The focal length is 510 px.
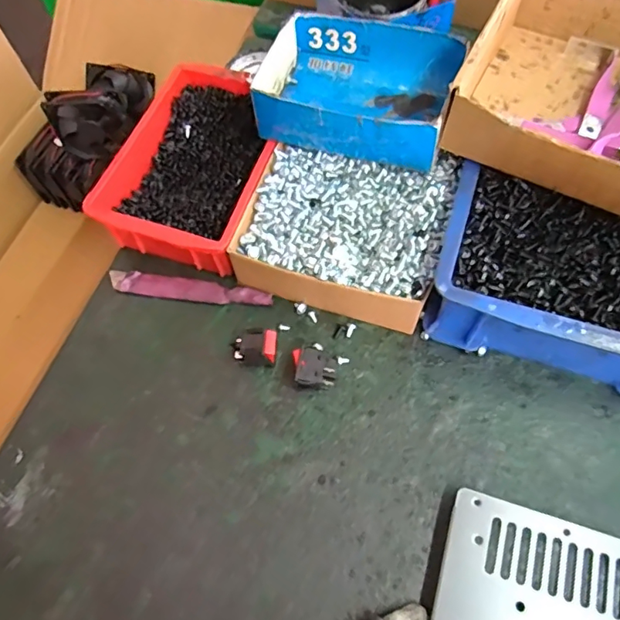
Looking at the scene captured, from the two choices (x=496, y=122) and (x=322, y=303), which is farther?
(x=322, y=303)

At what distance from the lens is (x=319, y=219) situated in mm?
427

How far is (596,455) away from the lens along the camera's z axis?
0.384 metres

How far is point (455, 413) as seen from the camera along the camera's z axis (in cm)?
39.5

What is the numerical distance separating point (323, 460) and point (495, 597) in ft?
0.461

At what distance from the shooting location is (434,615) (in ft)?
1.052

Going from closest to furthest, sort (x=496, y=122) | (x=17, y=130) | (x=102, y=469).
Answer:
(x=496, y=122)
(x=102, y=469)
(x=17, y=130)

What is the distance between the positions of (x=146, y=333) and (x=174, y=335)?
24 mm

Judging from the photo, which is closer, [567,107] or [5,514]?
[5,514]

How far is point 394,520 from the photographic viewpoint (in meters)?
0.363

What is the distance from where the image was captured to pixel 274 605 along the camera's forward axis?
0.339 meters

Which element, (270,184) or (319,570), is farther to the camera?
(270,184)

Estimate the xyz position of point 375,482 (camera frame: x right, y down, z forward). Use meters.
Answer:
(0.048, 0.126, 0.373)

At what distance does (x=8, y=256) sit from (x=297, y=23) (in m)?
0.538

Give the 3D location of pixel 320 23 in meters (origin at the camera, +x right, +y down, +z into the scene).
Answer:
(0.009, -0.255, 0.451)

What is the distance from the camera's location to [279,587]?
0.344m

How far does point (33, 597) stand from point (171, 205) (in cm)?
31.9

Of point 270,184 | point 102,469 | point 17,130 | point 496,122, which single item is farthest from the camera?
point 17,130

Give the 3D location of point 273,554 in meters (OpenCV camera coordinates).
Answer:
(-0.025, 0.169, 0.352)

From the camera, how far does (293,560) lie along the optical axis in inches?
13.81

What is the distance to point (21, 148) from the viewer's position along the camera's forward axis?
73.0cm

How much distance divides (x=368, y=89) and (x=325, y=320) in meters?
0.219

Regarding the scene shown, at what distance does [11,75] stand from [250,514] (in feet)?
2.166
